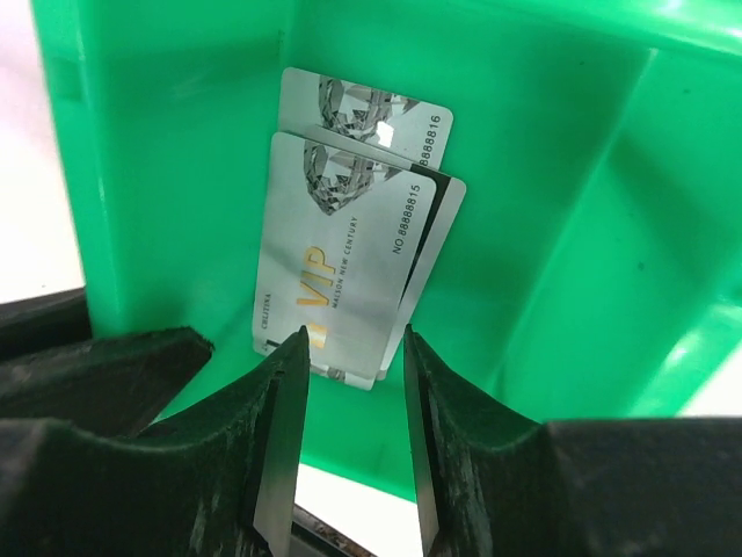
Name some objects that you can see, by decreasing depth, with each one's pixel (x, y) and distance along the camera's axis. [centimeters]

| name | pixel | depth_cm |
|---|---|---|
| silver VIP card | [343, 230] | 16.5 |
| silver VIP card | [365, 121] | 14.4 |
| green plastic bin | [589, 265] | 13.0 |

